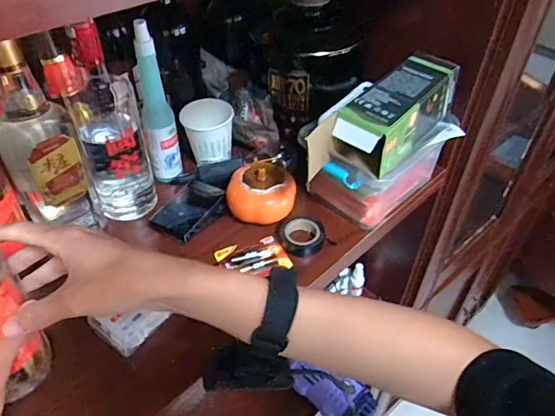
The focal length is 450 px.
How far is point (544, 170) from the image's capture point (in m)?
1.324

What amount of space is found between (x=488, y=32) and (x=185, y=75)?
16.14 inches

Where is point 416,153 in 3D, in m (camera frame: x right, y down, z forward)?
(0.177, -0.069, 0.575)

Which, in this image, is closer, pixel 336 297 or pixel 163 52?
pixel 336 297

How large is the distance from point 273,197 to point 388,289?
21.90 inches

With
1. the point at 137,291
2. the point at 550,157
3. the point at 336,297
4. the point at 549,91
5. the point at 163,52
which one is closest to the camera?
the point at 137,291

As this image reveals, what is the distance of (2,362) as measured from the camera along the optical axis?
337 mm

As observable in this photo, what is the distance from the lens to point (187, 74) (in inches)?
26.06

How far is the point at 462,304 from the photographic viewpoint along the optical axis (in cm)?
139.3

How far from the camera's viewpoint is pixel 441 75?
1.862 ft

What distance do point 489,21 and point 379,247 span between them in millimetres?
540

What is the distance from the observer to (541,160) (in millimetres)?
1252

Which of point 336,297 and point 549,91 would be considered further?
point 549,91

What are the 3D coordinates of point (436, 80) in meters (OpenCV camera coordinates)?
(0.197, -0.159, 0.561)

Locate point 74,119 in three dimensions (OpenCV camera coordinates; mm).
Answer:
(-235, -103, 530)

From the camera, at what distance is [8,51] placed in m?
0.429

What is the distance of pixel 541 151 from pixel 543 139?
77 millimetres

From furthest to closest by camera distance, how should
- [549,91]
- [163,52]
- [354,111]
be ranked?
1. [549,91]
2. [163,52]
3. [354,111]

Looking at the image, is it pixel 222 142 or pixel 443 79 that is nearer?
pixel 443 79

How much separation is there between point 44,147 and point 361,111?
0.344 meters

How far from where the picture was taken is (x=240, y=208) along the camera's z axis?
0.584 metres

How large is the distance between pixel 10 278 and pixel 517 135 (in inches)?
52.42

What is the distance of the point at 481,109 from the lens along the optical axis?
2.121ft
